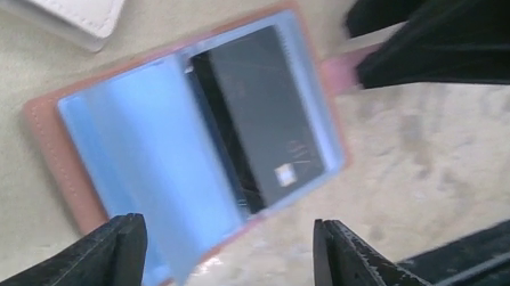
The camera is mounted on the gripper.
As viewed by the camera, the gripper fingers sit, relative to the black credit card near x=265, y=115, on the left.
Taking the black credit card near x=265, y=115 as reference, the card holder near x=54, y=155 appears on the left side in the photo.
